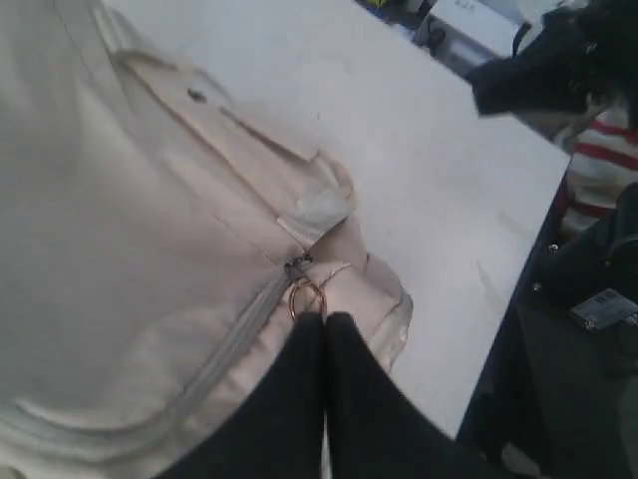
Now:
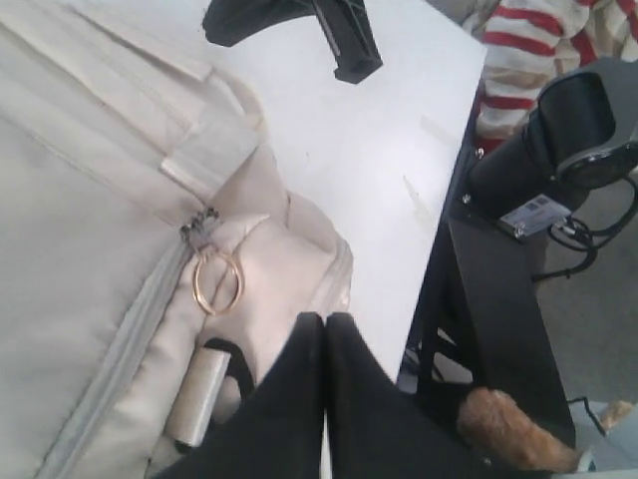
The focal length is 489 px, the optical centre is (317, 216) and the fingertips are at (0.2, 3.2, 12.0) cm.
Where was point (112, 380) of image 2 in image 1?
[229, 353]
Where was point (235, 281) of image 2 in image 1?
[319, 306]
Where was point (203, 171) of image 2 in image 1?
[306, 228]
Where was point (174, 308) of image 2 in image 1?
[275, 317]
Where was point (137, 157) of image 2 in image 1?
[259, 213]
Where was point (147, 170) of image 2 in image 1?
[266, 223]
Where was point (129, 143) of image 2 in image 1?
[255, 203]
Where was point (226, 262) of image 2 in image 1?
[315, 292]
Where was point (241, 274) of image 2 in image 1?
[325, 303]
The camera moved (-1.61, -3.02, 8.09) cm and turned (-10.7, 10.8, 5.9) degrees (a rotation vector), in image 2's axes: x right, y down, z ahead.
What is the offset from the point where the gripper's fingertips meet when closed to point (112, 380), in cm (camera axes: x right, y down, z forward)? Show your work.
Same point in image 1: (229, 353)
Lens distortion: small
With the camera's turn undone = (229, 353) rotated by (10.7, -10.8, -5.9) degrees = (145, 276)
Parallax in y = 276 − 380 = -104 px
Pixels from centre = 276 − 216 = 60 px
Depth = (focal length × move down − pixels from centre × move ahead) ÷ parallax = (489 × (-3.02) − 60 × 8.09) ÷ (-104) = (-1476.78 − 485.4) ÷ (-104) = -1962.18 ÷ (-104) = 18.9 cm
Right of the camera = (x − centre x) × depth ÷ focal length = (112 − 317) × 18.9 ÷ 489 = -7.9 cm
Down from the camera = (y − centre y) × depth ÷ focal length = (380 − 216) × 18.9 ÷ 489 = 6.3 cm
From the fingertips = (right, down, depth) − fingertips = (-7.9, 6.3, 18.9) − (0.2, 3.2, 12.0) = (-8.1, 3.1, 6.9) cm
If I closed now, would that point be between the fingertips? no
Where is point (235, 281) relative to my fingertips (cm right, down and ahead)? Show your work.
Same point in image 1: (319, 306)
Lens distortion: small
With the camera's turn undone = (319, 306) rotated by (10.7, -10.8, -5.9) degrees = (231, 218)
Parallax in y = 218 − 281 = -63 px
Pixels from centre = 218 − 216 = 2 px
Depth = (focal length × move down − pixels from centre × move ahead) ÷ parallax = (489 × (-3.02) − 2 × 8.09) ÷ (-63) = (-1476.78 − 16.18) ÷ (-63) = -1492.96 ÷ (-63) = 23.7 cm
Right of the camera = (x − centre x) × depth ÷ focal length = (235 − 317) × 23.7 ÷ 489 = -4.0 cm
Down from the camera = (y − centre y) × depth ÷ focal length = (281 − 216) × 23.7 ÷ 489 = 3.2 cm
From the fingertips = (right, down, depth) − fingertips = (-4.0, 3.2, 23.7) − (0.2, 3.2, 12.0) = (-4.2, 0.0, 11.7) cm
If I closed now, would that point be between the fingertips? no
